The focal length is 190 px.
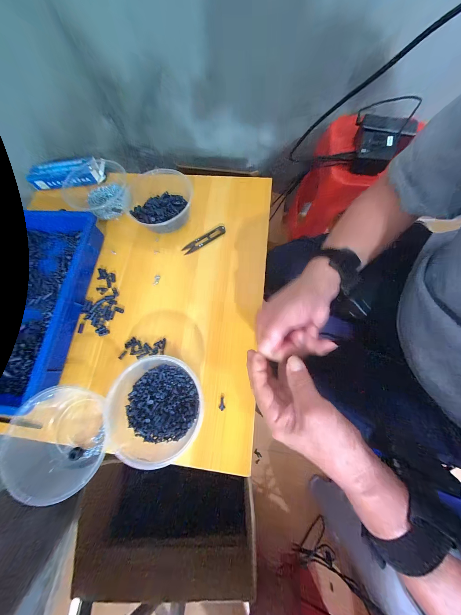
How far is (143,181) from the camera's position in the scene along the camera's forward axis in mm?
477

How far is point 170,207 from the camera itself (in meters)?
0.407

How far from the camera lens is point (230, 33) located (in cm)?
39.0

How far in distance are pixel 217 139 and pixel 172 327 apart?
75.5 centimetres

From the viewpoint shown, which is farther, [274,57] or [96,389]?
[274,57]

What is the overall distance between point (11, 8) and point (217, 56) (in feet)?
1.593

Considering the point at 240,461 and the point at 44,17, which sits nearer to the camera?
the point at 240,461

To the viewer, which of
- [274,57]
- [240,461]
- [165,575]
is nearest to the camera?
[240,461]

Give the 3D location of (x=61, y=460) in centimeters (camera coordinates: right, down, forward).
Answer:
(-26.5, 23.8, 30.3)

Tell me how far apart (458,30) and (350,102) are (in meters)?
0.224

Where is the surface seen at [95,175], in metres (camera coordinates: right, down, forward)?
(-0.321, -0.313, 0.458)

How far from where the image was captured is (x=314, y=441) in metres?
0.182

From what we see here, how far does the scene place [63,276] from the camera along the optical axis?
390mm

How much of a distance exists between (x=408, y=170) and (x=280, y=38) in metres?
0.448

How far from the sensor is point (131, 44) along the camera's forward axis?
0.462 meters

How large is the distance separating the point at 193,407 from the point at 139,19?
779mm

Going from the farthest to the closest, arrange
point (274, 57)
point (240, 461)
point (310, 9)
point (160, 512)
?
1. point (160, 512)
2. point (274, 57)
3. point (310, 9)
4. point (240, 461)

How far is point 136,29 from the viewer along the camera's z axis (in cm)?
42.6

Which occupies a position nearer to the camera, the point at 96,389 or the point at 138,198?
the point at 96,389

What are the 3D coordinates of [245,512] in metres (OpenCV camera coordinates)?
(0.057, 0.767, 0.726)

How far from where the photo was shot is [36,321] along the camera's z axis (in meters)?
0.366

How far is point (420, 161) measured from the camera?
0.216 metres

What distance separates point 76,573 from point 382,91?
5.231 feet
